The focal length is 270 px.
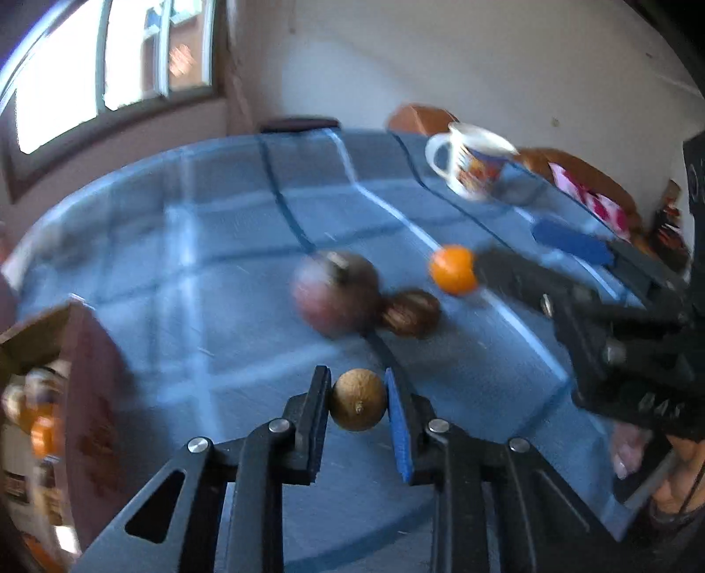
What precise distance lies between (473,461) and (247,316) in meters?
0.15

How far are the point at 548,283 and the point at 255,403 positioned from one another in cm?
14.0

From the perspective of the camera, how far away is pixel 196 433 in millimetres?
108

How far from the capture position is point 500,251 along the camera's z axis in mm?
93

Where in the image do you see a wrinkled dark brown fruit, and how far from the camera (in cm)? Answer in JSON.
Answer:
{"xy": [409, 313], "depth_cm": 15.2}

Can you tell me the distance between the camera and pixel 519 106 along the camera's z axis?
5.405ft

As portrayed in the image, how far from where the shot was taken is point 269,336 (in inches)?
6.14

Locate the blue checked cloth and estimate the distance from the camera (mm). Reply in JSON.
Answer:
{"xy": [220, 264], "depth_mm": 192}

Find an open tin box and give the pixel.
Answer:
(88, 375)

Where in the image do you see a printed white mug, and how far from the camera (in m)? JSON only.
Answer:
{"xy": [474, 160], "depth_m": 0.304}

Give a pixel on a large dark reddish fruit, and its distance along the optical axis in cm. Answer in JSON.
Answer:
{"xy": [334, 292], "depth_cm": 13.4}

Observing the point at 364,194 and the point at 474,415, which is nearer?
the point at 474,415

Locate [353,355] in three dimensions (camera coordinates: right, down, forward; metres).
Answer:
(-0.001, 0.029, 0.153)

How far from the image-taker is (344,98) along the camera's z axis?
1.85 meters

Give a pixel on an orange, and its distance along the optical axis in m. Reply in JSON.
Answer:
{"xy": [454, 269], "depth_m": 0.185}

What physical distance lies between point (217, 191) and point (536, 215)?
1.394 ft

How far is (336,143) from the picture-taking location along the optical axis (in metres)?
0.33

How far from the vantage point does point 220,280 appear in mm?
181

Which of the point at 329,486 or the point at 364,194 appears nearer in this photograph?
the point at 329,486

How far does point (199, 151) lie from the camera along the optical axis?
0.26 m

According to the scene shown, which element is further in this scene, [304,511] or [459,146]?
[459,146]

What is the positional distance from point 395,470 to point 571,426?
0.12 metres

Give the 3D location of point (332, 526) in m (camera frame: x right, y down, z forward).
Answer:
(-0.010, 0.097, 0.089)
